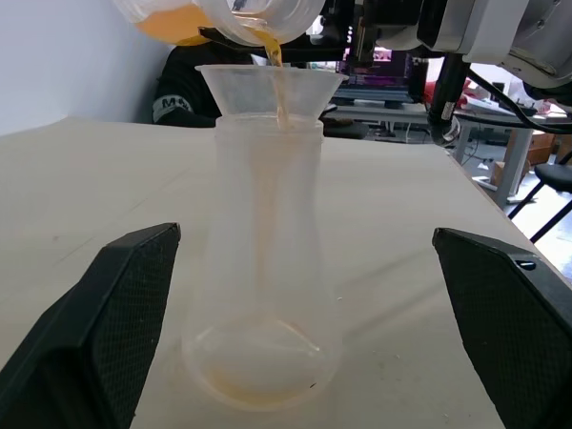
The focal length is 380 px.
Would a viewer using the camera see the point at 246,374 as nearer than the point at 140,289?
No

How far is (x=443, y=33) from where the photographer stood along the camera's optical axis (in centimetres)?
15.5

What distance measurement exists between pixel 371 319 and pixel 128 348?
0.643 ft

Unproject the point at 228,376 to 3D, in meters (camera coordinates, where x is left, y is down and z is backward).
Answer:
(0.029, 0.081, -0.186)

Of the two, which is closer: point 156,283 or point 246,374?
point 156,283

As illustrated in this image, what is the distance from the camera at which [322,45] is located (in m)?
0.20

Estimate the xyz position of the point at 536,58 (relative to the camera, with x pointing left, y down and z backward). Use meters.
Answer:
(-0.145, -0.091, -0.217)

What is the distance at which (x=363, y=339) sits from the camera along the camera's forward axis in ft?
0.73

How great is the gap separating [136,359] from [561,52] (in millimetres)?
265

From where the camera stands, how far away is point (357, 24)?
16.7cm

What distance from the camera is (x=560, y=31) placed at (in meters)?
0.20

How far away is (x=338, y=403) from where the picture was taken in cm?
18.0

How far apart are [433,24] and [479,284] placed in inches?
4.95

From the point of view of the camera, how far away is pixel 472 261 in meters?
0.09

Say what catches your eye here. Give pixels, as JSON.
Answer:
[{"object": "funnel", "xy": [269, 85]}, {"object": "bottle", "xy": [265, 310]}]

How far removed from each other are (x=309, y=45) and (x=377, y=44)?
0.115 feet

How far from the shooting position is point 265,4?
156 mm
